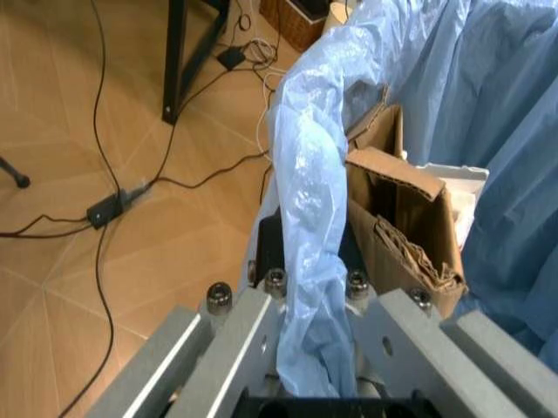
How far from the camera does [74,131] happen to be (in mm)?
1039

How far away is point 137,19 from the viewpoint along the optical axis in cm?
145.4

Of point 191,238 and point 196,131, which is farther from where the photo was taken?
point 196,131

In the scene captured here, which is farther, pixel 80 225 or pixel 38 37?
pixel 38 37

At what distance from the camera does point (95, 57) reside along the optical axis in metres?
1.238

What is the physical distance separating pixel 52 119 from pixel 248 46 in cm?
105.8

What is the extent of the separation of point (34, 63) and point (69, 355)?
0.923 m

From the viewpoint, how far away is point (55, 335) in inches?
29.48

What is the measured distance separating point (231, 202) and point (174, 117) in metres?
0.369

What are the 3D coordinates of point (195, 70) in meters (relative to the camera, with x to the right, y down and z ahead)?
(-0.396, -0.512, 1.347)

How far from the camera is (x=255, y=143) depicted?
1.355m

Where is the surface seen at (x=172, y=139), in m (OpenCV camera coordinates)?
(-0.447, -0.229, 1.184)

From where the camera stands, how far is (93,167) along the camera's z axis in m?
1.002

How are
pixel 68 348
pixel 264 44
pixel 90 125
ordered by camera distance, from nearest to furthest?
pixel 68 348 → pixel 90 125 → pixel 264 44

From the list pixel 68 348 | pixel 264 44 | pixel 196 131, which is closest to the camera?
pixel 68 348

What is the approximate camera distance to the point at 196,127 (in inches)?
49.76

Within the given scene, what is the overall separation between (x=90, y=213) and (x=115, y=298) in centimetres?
22.8

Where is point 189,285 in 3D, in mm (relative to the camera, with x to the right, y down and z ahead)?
(-295, 183, 937)

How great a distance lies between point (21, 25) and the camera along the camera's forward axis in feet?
3.846

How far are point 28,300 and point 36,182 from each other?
12.20 inches

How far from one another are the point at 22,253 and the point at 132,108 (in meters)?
0.576

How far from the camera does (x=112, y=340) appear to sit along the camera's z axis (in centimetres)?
79.0
